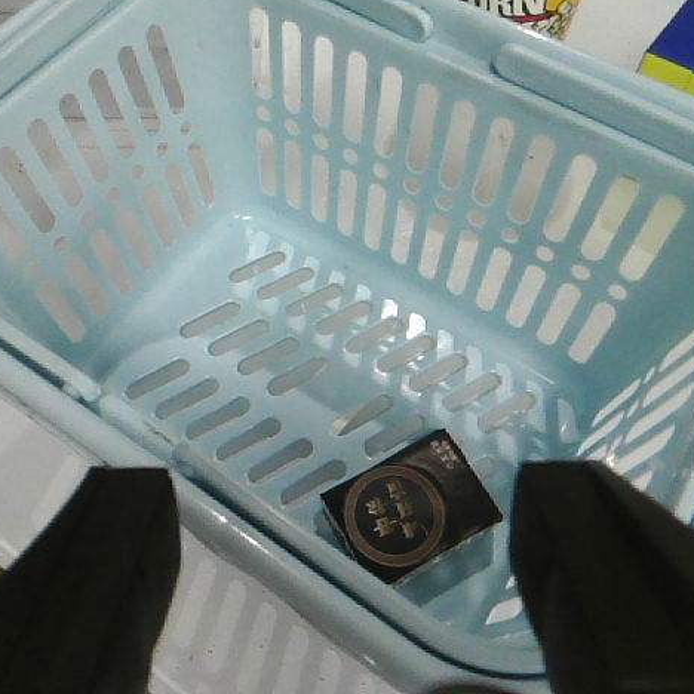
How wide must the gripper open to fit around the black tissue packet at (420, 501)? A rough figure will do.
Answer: 0.05 m
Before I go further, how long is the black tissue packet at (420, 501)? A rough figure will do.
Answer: 0.07 m
